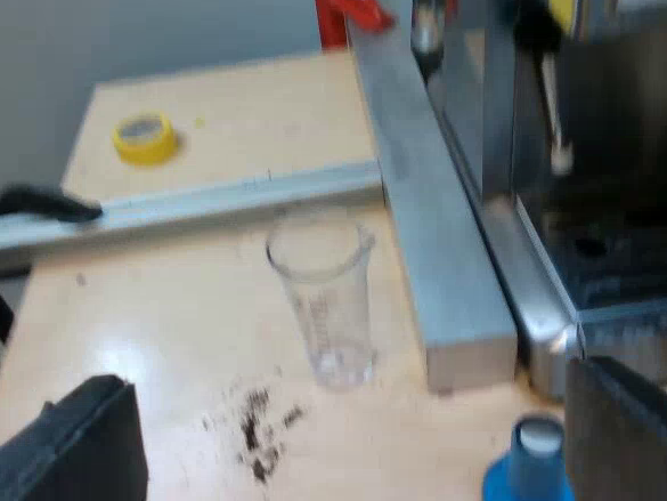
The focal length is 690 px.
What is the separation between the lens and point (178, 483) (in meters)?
0.39

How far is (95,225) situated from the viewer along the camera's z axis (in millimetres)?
534

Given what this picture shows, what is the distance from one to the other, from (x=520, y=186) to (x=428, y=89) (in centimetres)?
16.2

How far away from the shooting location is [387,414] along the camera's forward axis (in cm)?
40.6

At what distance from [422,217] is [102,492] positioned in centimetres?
36.4

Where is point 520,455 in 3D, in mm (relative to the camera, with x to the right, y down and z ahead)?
(84, 93, 312)

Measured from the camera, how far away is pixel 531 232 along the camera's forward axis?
41.8cm

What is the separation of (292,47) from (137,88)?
0.684 feet

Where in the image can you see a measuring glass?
(326,302)

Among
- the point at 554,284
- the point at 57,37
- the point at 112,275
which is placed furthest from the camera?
the point at 57,37

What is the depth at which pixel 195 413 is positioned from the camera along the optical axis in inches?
16.76

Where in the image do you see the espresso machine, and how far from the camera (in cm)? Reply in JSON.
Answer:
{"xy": [602, 201], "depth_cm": 43.0}

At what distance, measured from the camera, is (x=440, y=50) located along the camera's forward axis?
617 millimetres

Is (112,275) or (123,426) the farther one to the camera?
(112,275)

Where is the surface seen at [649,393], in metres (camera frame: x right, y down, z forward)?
(0.045, 0.020, 0.099)

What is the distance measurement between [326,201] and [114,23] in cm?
45.3

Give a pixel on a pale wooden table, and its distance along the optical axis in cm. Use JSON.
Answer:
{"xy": [169, 313], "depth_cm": 49.0}

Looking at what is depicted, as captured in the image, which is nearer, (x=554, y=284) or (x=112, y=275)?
(x=554, y=284)

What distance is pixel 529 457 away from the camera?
1.003ft

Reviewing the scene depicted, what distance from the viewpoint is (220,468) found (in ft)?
1.30
